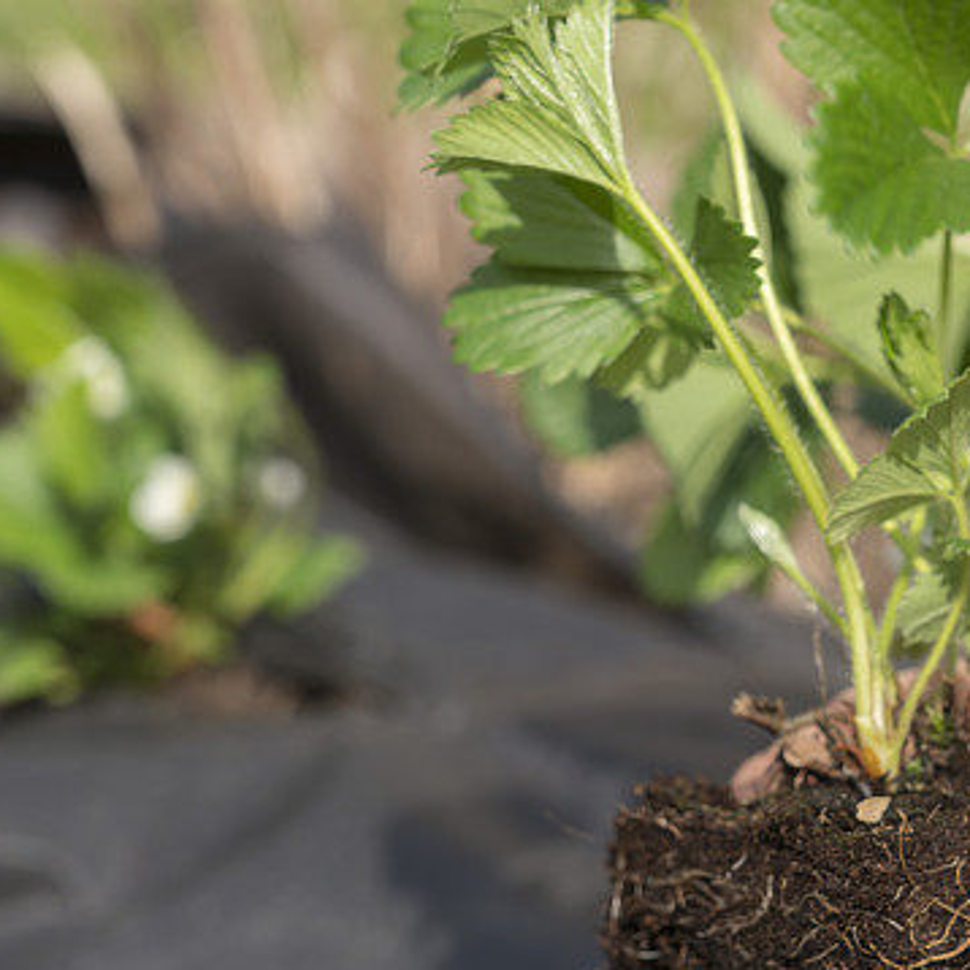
Which one is closer up, the green leaf at (586, 283) or the small strawberry seedling at (115, 480)?
The green leaf.
